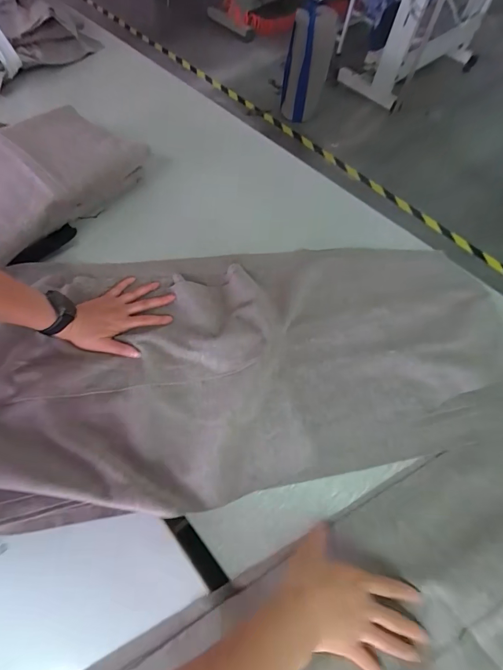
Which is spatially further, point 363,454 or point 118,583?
point 363,454

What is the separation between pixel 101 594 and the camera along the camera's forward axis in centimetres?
38.7

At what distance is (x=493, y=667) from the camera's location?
0.38m

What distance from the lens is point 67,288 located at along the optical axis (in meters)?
0.54

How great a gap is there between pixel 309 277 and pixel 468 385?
276 millimetres

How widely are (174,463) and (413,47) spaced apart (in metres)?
2.63

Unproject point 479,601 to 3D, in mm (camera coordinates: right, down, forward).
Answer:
(236, 283, 393)

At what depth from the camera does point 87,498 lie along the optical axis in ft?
1.32

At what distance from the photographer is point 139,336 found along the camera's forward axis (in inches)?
20.33

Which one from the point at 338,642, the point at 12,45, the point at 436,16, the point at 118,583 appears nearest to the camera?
the point at 338,642

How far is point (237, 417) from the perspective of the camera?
18.47 inches

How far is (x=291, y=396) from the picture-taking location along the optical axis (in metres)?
0.50

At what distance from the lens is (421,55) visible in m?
2.22

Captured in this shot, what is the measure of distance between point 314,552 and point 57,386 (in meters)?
0.40

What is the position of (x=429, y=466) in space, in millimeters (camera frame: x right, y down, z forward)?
(227, 174, 482)

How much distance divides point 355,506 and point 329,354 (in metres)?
0.20

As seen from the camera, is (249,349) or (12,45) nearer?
(249,349)

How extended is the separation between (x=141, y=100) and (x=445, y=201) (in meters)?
1.73

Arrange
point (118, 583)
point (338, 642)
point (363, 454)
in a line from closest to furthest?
point (338, 642) → point (118, 583) → point (363, 454)

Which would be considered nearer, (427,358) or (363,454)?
(363,454)

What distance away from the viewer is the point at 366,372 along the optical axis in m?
0.53

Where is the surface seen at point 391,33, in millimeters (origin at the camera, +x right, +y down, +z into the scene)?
(786, -1727, 2124)

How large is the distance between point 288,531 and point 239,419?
145 mm
